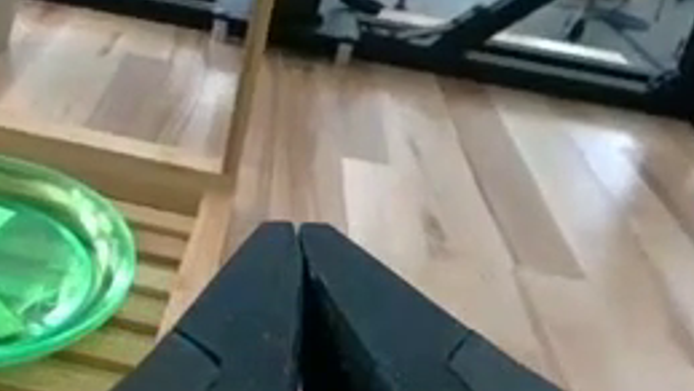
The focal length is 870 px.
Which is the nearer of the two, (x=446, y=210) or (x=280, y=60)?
(x=446, y=210)

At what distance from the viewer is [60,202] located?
415 mm

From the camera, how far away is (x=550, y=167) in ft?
2.110

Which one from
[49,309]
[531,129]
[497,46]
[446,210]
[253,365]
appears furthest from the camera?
[497,46]

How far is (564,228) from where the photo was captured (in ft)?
1.833

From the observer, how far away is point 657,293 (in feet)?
1.683

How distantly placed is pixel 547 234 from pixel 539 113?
0.719 feet

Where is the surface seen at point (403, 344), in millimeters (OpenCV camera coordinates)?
(4, 12, 75)

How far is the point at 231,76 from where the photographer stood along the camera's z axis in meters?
0.662

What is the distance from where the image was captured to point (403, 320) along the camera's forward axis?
0.262 ft

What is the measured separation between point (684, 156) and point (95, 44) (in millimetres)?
472

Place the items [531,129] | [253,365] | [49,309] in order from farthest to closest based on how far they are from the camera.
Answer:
[531,129] > [49,309] > [253,365]

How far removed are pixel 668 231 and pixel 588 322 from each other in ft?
0.508

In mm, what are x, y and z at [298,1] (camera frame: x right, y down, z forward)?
(-42, -166, 730)

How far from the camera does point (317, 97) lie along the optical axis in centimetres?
66.1

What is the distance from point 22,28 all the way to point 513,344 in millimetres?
444

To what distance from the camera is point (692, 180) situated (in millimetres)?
679

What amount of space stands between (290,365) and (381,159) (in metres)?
0.518

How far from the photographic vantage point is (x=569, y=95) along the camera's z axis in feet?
2.597

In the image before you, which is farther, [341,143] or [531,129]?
[531,129]

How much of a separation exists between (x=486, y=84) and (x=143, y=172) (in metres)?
0.400

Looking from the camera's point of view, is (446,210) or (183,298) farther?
(446,210)

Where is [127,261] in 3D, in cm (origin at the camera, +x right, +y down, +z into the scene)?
(-9.7, 2.9, 37.9)
